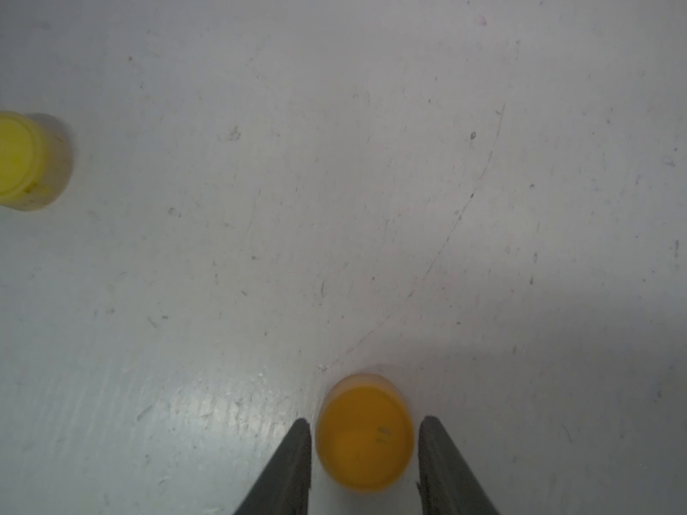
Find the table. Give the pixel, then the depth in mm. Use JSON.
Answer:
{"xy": [363, 178], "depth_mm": 121}

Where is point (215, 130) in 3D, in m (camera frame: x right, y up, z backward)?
(-0.054, 0.051, -0.127)

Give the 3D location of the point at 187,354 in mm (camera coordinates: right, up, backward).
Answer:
(-60, -35, -111)

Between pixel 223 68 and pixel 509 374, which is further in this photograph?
pixel 223 68

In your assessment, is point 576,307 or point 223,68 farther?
point 223,68

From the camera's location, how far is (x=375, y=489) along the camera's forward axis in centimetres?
8.6

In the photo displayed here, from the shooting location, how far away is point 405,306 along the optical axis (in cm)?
11.1

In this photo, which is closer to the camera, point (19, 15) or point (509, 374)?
point (509, 374)

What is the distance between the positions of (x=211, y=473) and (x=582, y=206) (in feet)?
0.571

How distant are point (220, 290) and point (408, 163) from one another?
91 millimetres

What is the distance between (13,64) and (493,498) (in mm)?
259

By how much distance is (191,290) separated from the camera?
0.116 metres

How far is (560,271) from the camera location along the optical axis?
0.367ft

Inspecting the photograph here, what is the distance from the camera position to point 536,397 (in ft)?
0.342

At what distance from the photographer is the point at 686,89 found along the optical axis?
0.122m

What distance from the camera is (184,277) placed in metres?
0.117

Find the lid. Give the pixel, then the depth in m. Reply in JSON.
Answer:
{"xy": [365, 434], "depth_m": 0.089}

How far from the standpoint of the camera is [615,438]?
0.101 metres

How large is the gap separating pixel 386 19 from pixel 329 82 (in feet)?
0.125
